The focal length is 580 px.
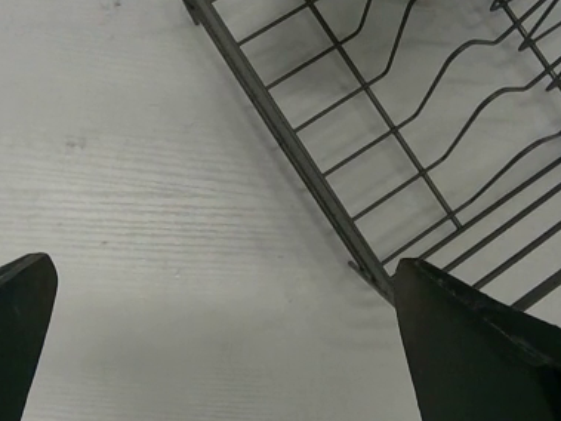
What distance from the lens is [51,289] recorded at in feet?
0.48

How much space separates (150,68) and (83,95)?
42mm

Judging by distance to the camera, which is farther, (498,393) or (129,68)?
(129,68)

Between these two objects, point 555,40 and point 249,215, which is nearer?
point 249,215

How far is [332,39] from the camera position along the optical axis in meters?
0.35

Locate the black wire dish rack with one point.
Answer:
(265, 126)

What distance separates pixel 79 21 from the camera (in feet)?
1.10

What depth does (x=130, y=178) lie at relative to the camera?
13.06 inches

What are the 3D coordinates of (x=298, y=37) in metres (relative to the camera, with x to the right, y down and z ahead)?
(0.011, -0.106, 0.355)

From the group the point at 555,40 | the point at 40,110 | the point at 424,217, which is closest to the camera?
the point at 40,110

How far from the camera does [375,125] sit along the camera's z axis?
357 millimetres

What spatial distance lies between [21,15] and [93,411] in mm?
232

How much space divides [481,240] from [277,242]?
12.6 centimetres

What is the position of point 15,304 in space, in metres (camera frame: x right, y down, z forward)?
(-0.058, 0.020, 0.122)

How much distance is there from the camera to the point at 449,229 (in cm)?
35.9

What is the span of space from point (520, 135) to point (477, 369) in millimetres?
307

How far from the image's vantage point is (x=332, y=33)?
0.35m

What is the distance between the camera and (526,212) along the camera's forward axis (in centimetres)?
37.0
